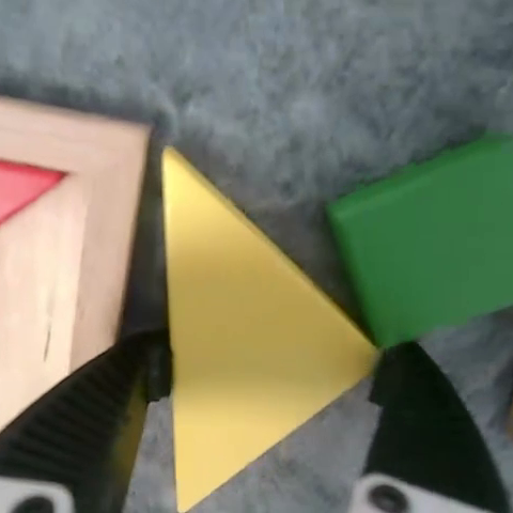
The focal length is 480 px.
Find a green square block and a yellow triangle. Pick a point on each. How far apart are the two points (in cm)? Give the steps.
Green square block: pixel (439, 246), depth ≈ 9.9 cm
Yellow triangle: pixel (247, 354), depth ≈ 11.1 cm
Difference in the image plane ≈ 4.5 cm
Depth difference = 11.1 - 9.9 = 1.2 cm
Distance = sqrt(difference in the image plane^2 + depth difference^2) = sqrt(4.5^2 + 1.2^2) = 4.7 cm
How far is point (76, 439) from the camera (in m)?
0.086
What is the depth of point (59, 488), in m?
0.074
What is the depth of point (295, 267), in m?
0.103
